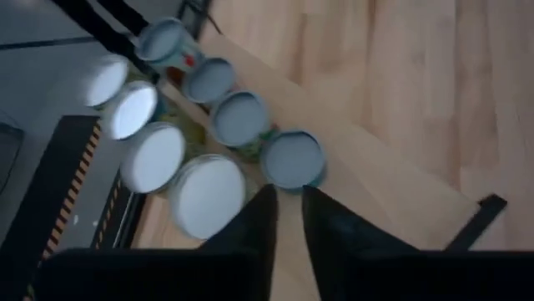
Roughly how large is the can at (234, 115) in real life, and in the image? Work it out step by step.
Actual size ≈ 6.7 cm
Endpoints: (217, 103), (267, 139)
Size in pixels = √((267 − 217)² + (139 − 103)²) = 62 px
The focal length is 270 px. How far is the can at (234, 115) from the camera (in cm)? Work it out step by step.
Depth = focal length × actual size / size in pixels = 270 × 6.7 / 62 = 29.2 cm
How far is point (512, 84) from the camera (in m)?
0.395
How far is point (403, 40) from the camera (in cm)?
47.5
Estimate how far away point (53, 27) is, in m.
2.577
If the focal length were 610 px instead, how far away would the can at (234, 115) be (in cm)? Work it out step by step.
Depth = focal length × actual size / size in pixels = 610 × 6.7 / 62 = 65.9 cm
